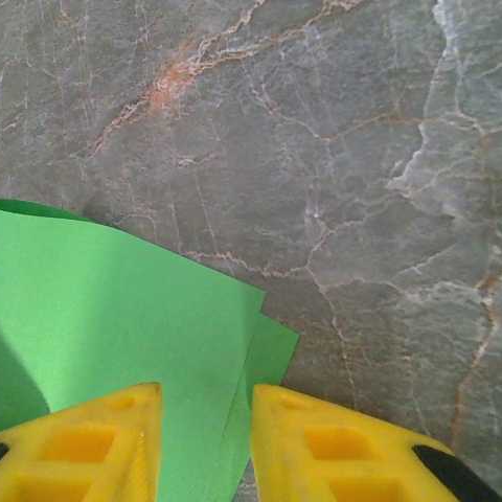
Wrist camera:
> If the gripper moves 5.1 centimetres in the direction it points, is it still short of the thin bright green paper sheet @ x=86, y=311, or not?
nope
> Which way should you move, and how far in each direction, so you point directly at the thin bright green paper sheet @ x=86, y=311 (cm)? Round it. Spell it out.
four centimetres to the left and zero centimetres up
